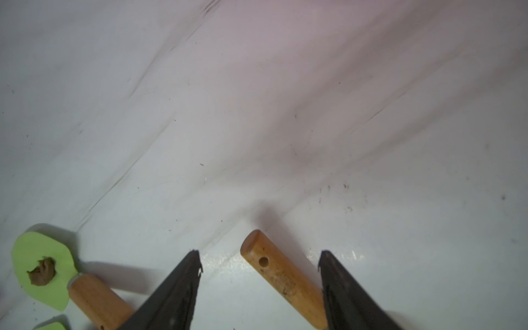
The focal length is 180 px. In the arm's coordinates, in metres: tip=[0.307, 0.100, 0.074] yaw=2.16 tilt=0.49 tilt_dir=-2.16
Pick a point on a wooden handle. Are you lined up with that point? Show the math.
Wooden handle: at (261, 252)
Where the gripper would land: (274, 220)
Offset right in the picture ≈ -0.006 m
Offset up in the picture ≈ -0.013 m
Picture right, in the arm's axes = (cos(yaw), sin(yaw)) = (cos(2.16), sin(2.16)) = (-0.556, 0.831)
Picture up, in the arm's axes = (-sin(yaw), cos(yaw)) = (-0.831, -0.556)
Move = offset right × picture right + offset up × picture up = -0.006 × (-0.556, 0.831) + (-0.013) × (-0.831, -0.556) = (0.014, 0.002) m
New position = tip + move = (0.307, 0.100) + (0.014, 0.002) = (0.321, 0.102) m
Distance to move = √(0.014² + 0.002²) = 0.014 m
Lined up (within 0.02 m)? 0.014 < 0.02, so yes
